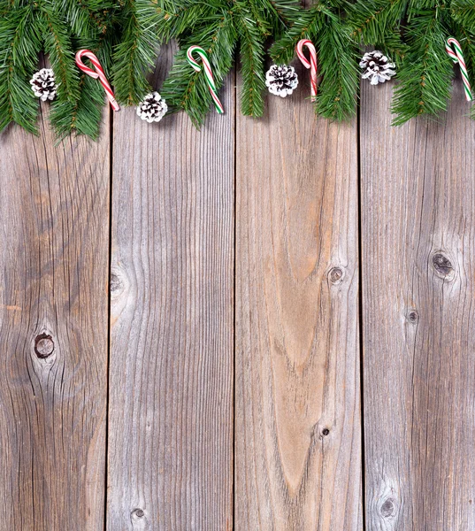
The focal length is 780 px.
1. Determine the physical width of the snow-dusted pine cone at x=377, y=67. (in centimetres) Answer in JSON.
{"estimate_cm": 3.8}
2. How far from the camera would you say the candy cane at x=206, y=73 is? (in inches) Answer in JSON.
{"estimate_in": 32.5}
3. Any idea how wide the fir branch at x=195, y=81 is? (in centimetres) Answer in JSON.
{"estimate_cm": 5.7}
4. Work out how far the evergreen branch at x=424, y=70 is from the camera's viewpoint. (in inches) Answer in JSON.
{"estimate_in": 32.1}
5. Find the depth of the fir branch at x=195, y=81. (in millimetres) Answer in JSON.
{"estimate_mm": 842}
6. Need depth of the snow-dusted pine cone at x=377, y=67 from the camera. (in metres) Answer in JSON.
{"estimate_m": 0.839}
